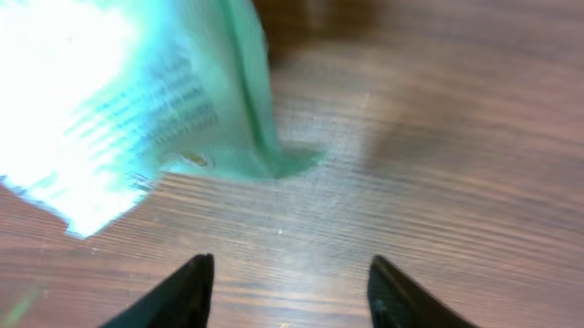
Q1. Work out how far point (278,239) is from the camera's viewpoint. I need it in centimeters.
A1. roughly 13.8 cm

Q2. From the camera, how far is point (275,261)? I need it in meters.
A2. roughly 0.149 m

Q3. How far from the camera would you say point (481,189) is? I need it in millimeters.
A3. roughly 108 mm

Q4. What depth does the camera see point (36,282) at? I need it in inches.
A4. roughly 7.8 in

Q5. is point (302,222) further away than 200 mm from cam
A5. no

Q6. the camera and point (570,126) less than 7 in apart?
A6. yes

